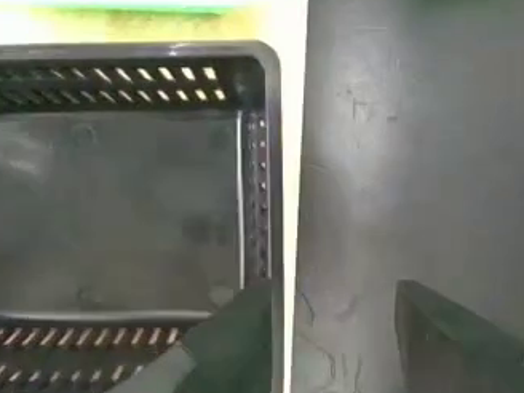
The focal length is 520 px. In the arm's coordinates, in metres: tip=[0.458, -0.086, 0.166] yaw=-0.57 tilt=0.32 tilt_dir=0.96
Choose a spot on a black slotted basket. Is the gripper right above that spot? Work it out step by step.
Black slotted basket: at (31, 187)
Spot straight below the gripper: (306, 240)
Error right in the image ≈ -0.121 m
Error up in the image ≈ 0.026 m
Image right, in the arm's axes = (cos(yaw), sin(yaw)) = (cos(-0.57), sin(-0.57)) = (0.842, -0.540)
Image up, in the arm's axes = (-sin(yaw), cos(yaw)) = (0.540, 0.842)
Move = error right × image right + error up × image up = -0.121 × (0.842, -0.540) + 0.026 × (0.540, 0.842) = (-0.088, 0.087) m
Target = tip + move = (0.458, -0.086) + (-0.088, 0.087) = (0.370, 0.001) m
Distance to move = √((-0.088)² + 0.087²) = 0.124 m
Lined up (within 0.02 m)? 0.124 ≥ 0.02, so no
